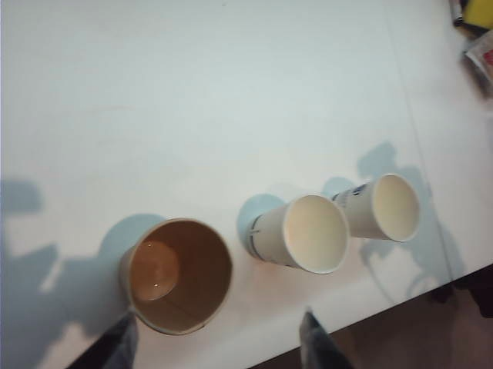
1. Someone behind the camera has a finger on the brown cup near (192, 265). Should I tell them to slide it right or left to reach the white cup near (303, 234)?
right
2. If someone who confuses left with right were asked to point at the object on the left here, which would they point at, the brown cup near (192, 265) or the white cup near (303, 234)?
the white cup
